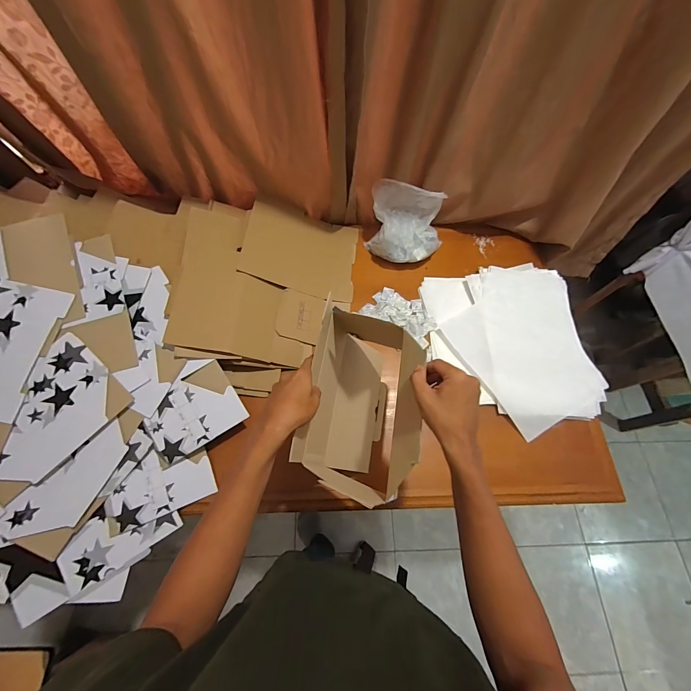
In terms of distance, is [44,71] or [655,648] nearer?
[44,71]

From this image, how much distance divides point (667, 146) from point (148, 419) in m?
1.264

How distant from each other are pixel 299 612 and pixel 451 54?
2.837 feet

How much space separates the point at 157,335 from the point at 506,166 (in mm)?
924

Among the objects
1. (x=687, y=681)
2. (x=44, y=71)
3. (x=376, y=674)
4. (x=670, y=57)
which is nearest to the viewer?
(x=376, y=674)

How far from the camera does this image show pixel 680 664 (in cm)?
123.3

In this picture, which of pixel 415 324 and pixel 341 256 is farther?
pixel 341 256

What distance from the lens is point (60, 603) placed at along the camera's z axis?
58.4cm

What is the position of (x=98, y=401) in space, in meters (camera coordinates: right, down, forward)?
(-0.497, 0.112, 0.641)

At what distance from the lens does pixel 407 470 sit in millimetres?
440

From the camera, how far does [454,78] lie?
60.7 cm

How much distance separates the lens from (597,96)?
647 mm

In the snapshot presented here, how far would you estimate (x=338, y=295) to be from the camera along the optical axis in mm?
881

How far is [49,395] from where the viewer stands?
0.641m

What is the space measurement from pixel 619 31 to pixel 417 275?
57.0 cm

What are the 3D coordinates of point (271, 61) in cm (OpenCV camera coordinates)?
(-13.5, -51.8, 58.0)

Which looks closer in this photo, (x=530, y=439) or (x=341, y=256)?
(x=530, y=439)

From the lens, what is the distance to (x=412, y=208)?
88.7 centimetres

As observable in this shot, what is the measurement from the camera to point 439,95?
638 mm

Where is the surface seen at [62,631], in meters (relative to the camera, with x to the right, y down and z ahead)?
(-1.066, 1.080, 1.204)

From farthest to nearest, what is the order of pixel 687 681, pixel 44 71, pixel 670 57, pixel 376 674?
1. pixel 687 681
2. pixel 44 71
3. pixel 670 57
4. pixel 376 674

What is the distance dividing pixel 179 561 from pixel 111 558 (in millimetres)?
417

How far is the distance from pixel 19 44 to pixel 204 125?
13.07 inches
